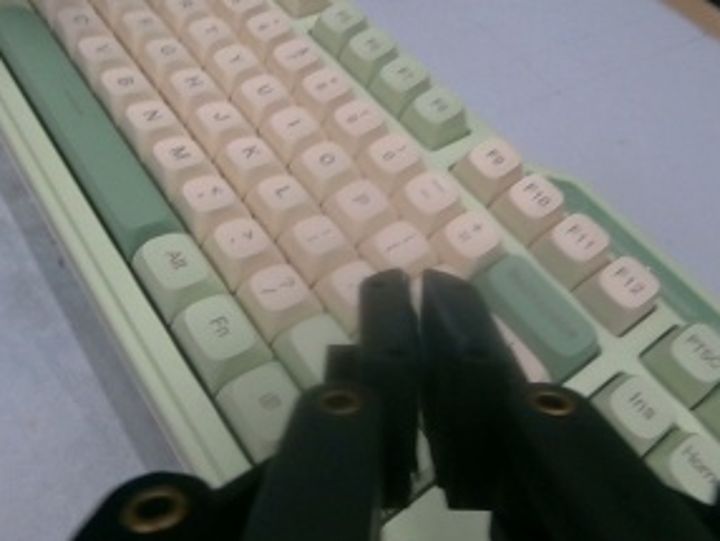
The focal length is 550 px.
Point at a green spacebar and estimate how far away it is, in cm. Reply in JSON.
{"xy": [134, 210], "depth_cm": 15.1}
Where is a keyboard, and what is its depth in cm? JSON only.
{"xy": [258, 159], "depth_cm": 16.7}
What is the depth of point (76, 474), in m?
0.137
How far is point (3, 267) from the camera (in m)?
0.165
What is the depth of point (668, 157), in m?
0.262
